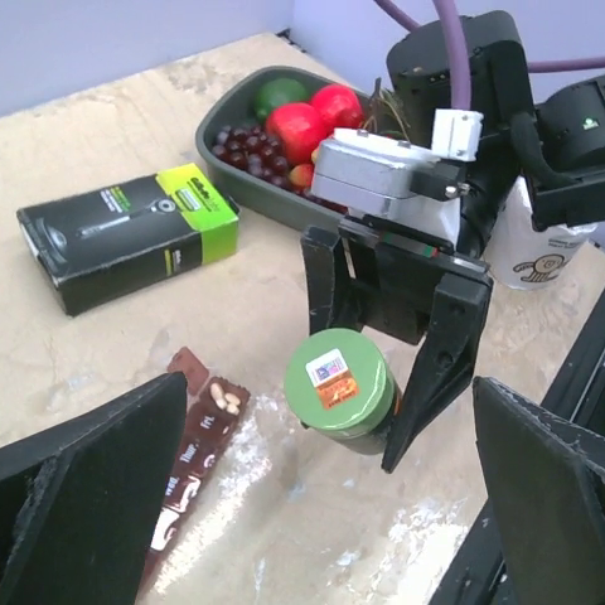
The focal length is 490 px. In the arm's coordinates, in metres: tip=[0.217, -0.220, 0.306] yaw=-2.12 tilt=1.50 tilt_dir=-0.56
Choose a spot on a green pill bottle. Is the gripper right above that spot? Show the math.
Green pill bottle: at (342, 391)
Going straight down, the gripper lands at: (269, 569)
Offset right in the picture ≈ 0.016 m
Offset up in the picture ≈ 0.037 m
Picture right, in the arm's axes = (cos(yaw), sin(yaw)) = (cos(-2.12), sin(-2.12)) = (-0.522, -0.853)
Picture up, in the arm's axes = (-sin(yaw), cos(yaw)) = (0.853, -0.522)
Move = offset right × picture right + offset up × picture up = 0.016 × (-0.522, -0.853) + 0.037 × (0.853, -0.522) = (0.023, -0.033) m
Target = tip + move = (0.217, -0.220) + (0.023, -0.033) = (0.240, -0.253) m
Distance to move = √(0.023² + (-0.033)²) = 0.040 m
Lined up (within 0.02 m)? 0.040 ≥ 0.02, so no
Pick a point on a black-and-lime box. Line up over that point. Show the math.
Black-and-lime box: at (107, 242)
Going straight down, the gripper lands at: (269, 569)
Offset right in the picture ≈ -0.180 m
Offset up in the picture ≈ 0.257 m
Picture right, in the arm's axes = (cos(yaw), sin(yaw)) = (cos(-2.12), sin(-2.12)) = (-0.522, -0.853)
Picture up, in the arm's axes = (-sin(yaw), cos(yaw)) = (0.853, -0.522)
Move = offset right × picture right + offset up × picture up = -0.180 × (-0.522, -0.853) + 0.257 × (0.853, -0.522) = (0.313, 0.019) m
Target = tip + move = (0.217, -0.220) + (0.313, 0.019) = (0.530, -0.201) m
Distance to move = √(0.313² + 0.019²) = 0.314 m
Lined up already (within 0.02 m)? 0.314 ≥ 0.02, so no
